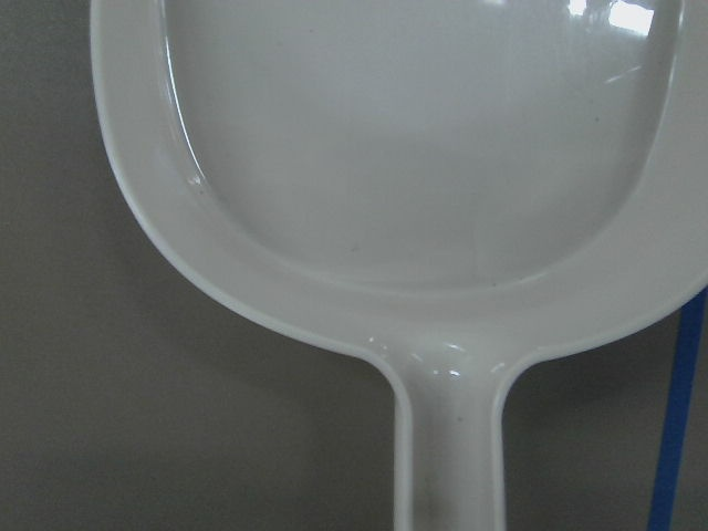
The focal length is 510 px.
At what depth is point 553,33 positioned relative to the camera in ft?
0.665

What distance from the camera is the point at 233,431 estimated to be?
21.5 centimetres

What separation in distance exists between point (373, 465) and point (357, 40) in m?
0.173

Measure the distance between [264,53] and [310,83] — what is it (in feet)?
0.068

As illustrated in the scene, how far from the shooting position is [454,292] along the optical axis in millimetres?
206

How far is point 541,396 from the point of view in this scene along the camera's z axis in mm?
219

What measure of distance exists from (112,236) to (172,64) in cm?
7.2

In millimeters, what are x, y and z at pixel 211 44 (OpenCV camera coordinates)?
(-55, -86, 198)

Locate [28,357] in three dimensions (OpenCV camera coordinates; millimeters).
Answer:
(-134, 37, 211)

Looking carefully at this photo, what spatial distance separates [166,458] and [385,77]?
0.179m

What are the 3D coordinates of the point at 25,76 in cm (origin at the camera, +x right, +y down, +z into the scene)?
(-13.0, -7.6, 20.3)

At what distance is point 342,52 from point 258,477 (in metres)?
0.176

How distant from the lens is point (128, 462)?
215 mm

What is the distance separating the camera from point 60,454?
215mm

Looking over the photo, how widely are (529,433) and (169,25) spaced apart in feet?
0.724

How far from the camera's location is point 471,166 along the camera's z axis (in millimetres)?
205

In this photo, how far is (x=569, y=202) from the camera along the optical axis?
0.208 m

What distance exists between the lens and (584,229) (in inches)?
8.29
